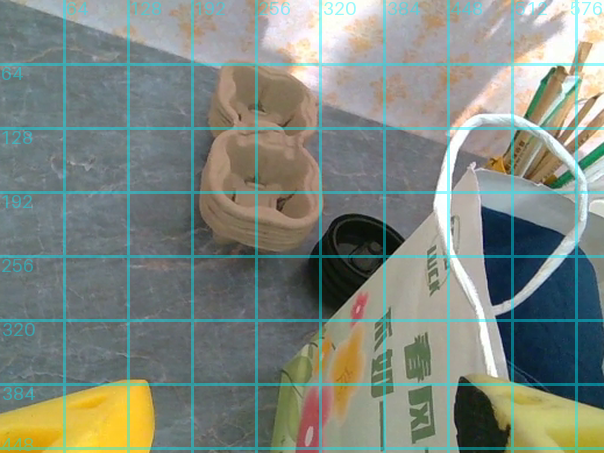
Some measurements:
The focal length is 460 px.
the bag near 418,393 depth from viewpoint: 183 millimeters
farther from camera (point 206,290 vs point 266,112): Point 266,112
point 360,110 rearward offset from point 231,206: 307 millimeters
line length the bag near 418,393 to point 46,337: 283 millimeters
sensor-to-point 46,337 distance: 335 millimeters
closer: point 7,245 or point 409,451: Point 409,451
